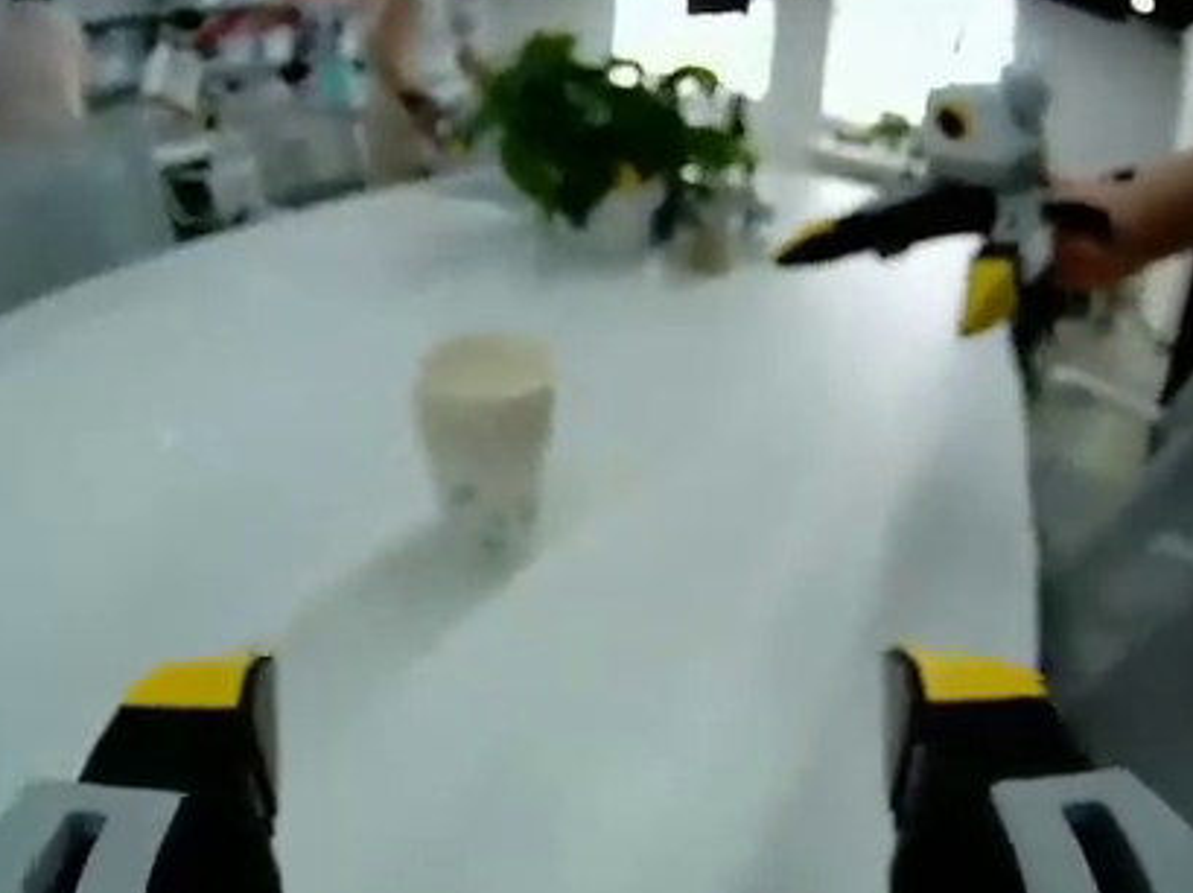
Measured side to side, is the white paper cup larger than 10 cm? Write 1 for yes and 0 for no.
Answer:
0
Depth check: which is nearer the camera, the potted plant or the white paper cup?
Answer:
the white paper cup
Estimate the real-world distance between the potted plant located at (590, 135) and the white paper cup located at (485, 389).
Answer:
53.2 cm
